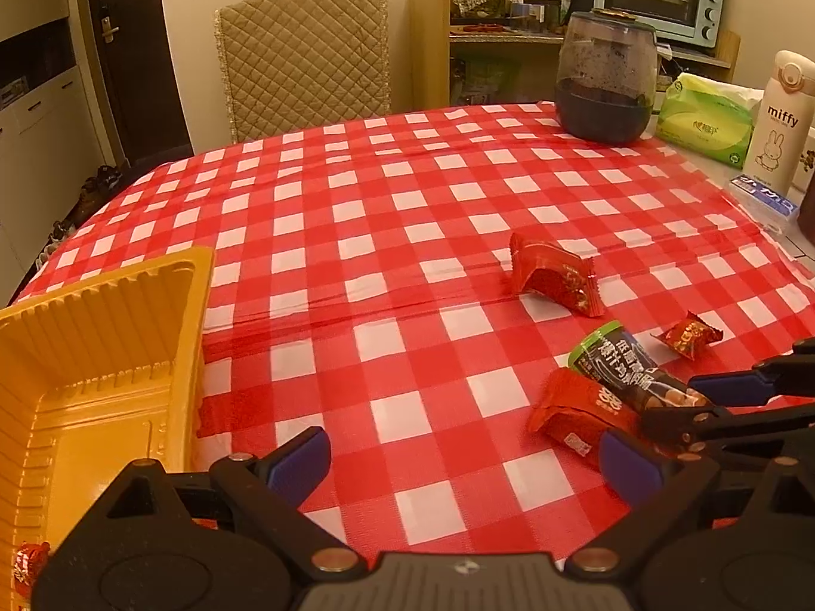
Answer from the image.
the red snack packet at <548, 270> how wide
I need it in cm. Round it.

3 cm

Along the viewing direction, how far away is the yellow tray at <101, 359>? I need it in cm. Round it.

23 cm

